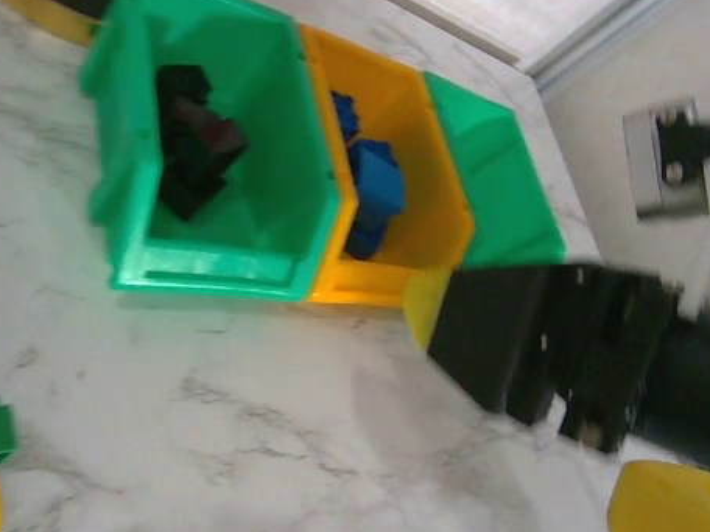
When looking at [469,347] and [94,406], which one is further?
[94,406]

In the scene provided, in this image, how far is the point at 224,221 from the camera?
1.274ft

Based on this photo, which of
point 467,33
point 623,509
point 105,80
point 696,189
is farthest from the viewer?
point 467,33

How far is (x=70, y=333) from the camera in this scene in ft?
0.960

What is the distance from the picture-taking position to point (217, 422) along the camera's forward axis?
1.064 feet

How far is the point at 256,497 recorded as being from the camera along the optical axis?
1.051 ft

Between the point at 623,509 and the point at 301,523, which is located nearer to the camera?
the point at 623,509

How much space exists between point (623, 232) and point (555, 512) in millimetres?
423

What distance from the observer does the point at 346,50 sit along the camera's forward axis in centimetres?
42.6

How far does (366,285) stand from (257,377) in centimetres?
9.2

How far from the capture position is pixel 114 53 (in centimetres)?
33.4

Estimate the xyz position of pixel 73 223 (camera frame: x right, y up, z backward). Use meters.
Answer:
(-0.153, 0.024, -0.321)

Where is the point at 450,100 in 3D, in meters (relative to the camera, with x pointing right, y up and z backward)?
(0.075, 0.132, -0.504)

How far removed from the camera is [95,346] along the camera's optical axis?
298 millimetres

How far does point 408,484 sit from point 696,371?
9.10 inches

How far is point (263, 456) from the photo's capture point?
334 mm

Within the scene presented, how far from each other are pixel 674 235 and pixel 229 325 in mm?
595

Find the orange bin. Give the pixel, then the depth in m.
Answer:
(425, 240), 0.450 m
